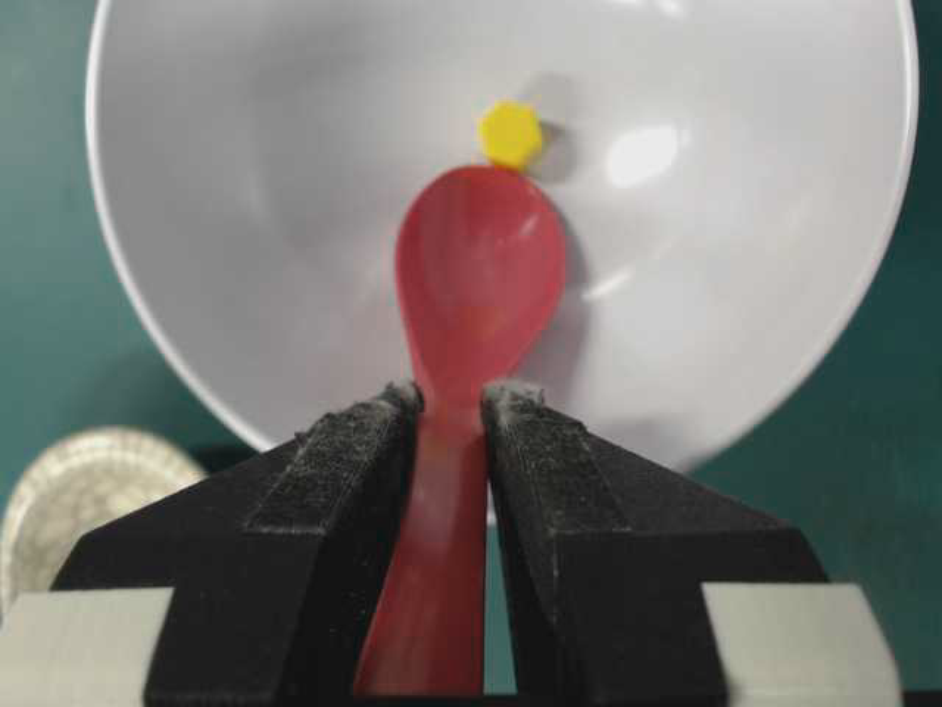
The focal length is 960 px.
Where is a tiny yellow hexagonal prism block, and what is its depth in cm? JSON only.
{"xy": [511, 136], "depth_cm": 21.0}
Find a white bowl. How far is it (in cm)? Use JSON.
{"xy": [264, 220], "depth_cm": 21.2}
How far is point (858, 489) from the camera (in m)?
0.230
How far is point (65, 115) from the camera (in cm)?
24.9
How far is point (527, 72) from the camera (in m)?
0.222
